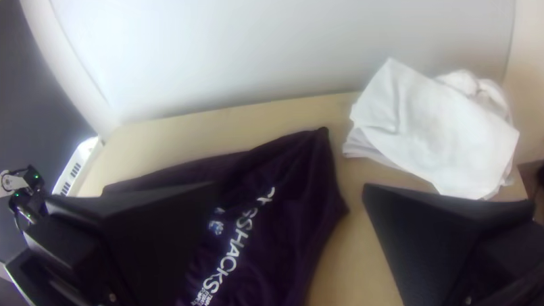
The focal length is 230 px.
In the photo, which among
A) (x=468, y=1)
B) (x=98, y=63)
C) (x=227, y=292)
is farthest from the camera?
(x=98, y=63)

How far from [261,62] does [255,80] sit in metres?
0.079

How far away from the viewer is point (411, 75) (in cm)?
32.6

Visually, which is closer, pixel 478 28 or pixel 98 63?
pixel 478 28

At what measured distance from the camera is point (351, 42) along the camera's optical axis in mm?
563

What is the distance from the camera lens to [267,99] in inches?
31.69

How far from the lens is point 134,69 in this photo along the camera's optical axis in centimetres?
83.9

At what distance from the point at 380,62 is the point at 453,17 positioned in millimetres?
268

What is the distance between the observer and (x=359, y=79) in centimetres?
64.9

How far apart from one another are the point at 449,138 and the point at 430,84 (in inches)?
4.02

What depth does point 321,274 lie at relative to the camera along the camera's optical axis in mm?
274

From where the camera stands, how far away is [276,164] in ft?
1.290

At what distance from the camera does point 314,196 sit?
0.338 meters

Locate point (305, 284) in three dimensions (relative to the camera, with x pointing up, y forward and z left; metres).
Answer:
(-0.170, 0.263, -0.038)

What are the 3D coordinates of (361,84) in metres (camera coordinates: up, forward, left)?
(0.212, 0.661, -0.276)

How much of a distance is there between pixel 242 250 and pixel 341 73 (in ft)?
1.852

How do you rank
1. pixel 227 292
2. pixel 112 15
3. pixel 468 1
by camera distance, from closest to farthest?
pixel 227 292, pixel 468 1, pixel 112 15

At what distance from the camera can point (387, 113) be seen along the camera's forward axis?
0.321 m

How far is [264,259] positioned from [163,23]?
29.87 inches

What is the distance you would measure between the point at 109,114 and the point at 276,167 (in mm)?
1337

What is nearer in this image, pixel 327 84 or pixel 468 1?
pixel 468 1

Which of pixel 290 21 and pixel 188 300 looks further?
pixel 290 21

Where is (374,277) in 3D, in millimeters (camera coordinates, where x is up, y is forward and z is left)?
(-163, 245, -125)
